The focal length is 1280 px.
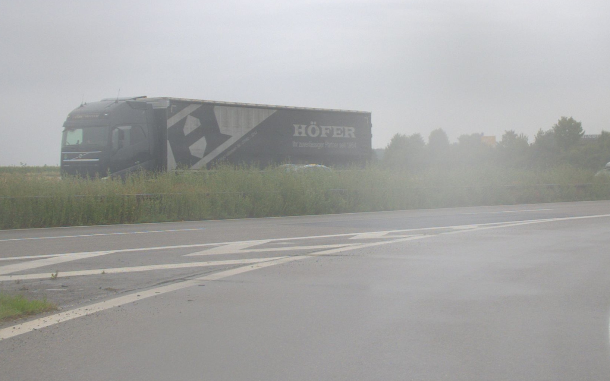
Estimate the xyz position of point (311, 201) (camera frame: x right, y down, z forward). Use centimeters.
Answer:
(18, 32, 3884)

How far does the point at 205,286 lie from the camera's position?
15019 millimetres

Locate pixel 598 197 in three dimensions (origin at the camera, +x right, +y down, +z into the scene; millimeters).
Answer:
(12769, 300, 55651)

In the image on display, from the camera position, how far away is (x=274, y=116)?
5023cm

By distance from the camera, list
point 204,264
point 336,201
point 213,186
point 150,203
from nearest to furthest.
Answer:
point 204,264
point 150,203
point 213,186
point 336,201

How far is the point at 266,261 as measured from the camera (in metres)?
18.9

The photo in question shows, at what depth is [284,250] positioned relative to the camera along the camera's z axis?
69.8 feet

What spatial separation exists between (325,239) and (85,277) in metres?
9.17

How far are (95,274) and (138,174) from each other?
20.0m

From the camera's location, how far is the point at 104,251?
20.5 metres

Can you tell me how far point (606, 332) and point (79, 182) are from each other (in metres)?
22.7

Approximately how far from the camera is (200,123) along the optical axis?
1843 inches

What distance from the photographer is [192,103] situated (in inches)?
1850

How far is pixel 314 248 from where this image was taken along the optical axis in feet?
71.2

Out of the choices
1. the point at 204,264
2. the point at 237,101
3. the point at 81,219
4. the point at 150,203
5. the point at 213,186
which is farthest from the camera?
the point at 237,101

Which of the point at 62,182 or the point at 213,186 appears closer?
the point at 62,182

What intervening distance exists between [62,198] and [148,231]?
4.67 metres

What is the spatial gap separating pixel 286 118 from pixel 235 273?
34.6m

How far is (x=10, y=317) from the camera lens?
38.5ft

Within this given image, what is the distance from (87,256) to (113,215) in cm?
1250

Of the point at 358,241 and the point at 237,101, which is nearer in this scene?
the point at 358,241

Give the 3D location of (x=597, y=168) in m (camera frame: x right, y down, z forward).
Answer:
(13.55, -1.00, 59.19)

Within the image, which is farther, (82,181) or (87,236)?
(82,181)
